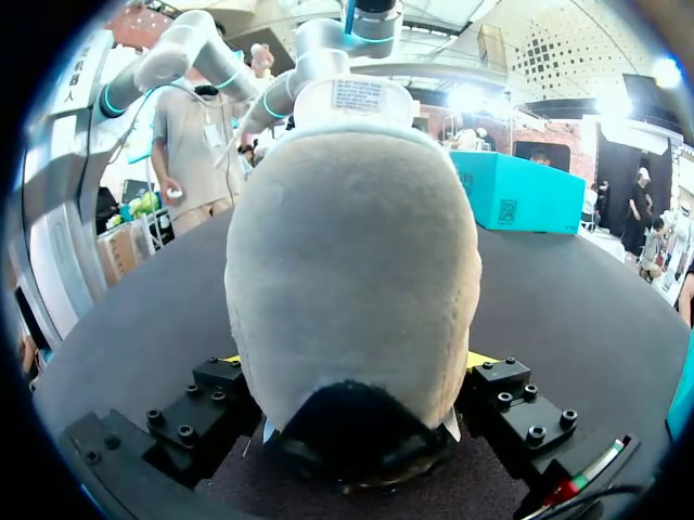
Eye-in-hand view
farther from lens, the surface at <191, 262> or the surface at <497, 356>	surface at <191, 262>
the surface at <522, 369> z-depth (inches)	2.5
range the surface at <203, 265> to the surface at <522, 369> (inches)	13.4
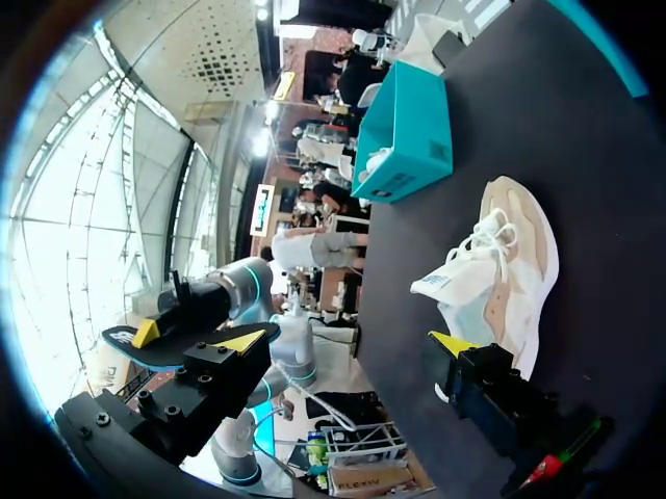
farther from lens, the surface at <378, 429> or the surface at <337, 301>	surface at <337, 301>
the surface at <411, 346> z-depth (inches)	19.1
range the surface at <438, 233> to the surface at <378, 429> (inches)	87.4
